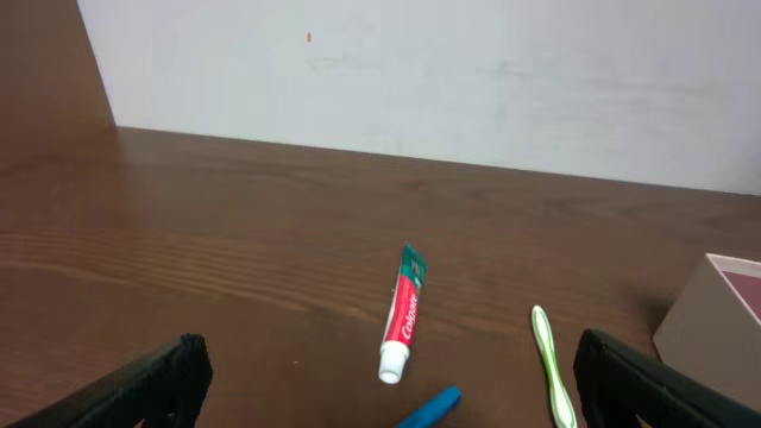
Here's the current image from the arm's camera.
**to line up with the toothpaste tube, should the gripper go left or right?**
right

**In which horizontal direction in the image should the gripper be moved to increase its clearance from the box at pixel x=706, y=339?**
left

